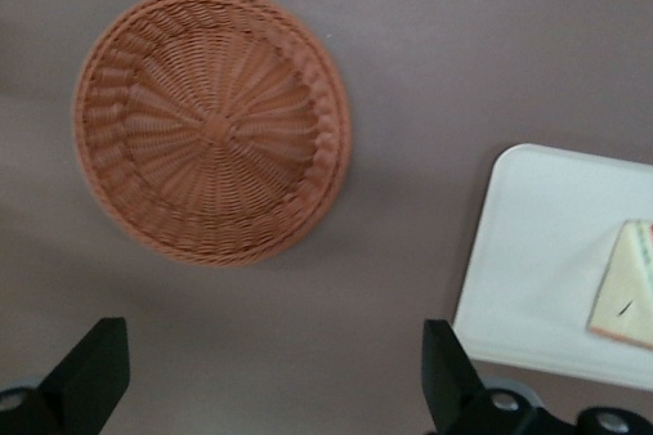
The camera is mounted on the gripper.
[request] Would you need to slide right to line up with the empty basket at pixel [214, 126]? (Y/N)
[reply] N.
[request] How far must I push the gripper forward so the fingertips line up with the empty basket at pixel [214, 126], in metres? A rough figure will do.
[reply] Around 0.40 m.
